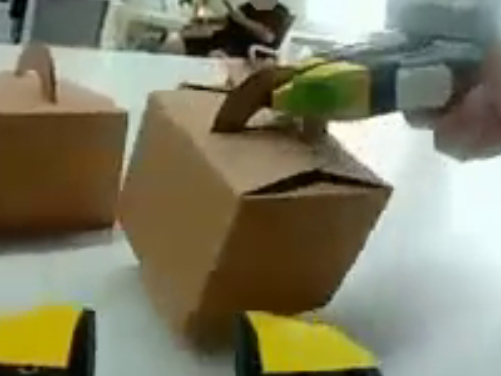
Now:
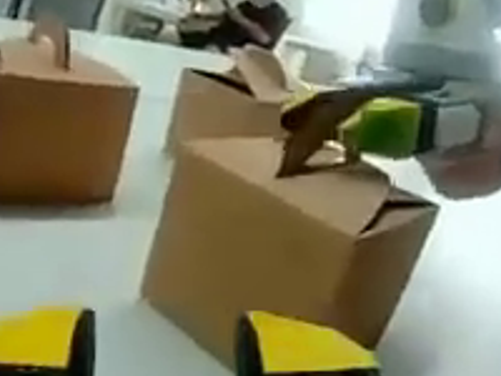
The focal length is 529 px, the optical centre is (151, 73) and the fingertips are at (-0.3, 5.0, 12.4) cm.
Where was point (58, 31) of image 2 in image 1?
[43, 62]
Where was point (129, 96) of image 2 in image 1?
[119, 121]
